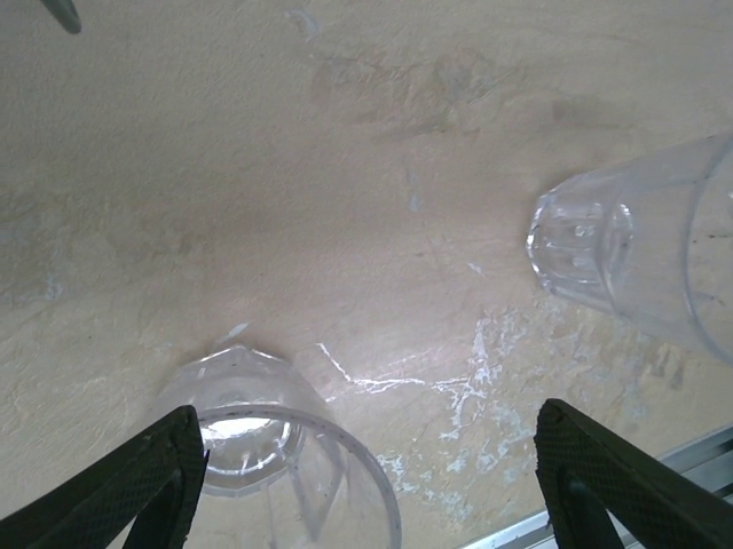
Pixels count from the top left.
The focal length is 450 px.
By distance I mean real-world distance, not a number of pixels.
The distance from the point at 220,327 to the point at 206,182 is 6.0 cm.
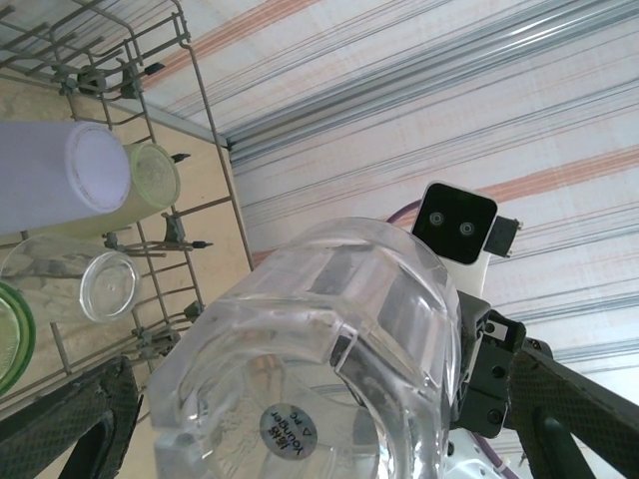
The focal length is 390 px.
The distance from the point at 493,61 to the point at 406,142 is 20.1 cm.
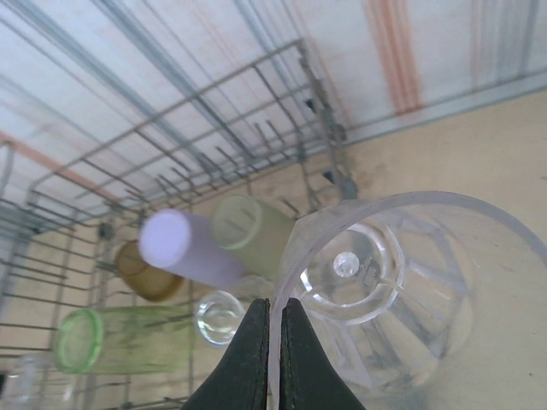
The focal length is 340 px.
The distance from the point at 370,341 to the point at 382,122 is 40.2 cm.
